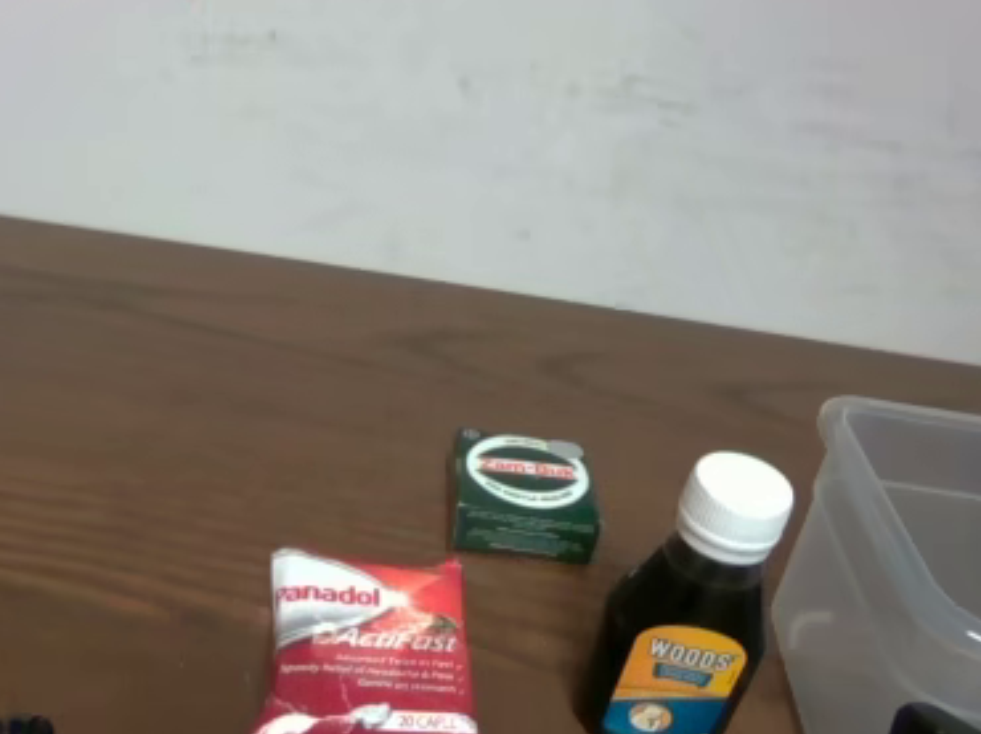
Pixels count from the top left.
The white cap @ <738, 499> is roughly 0.03 m across.
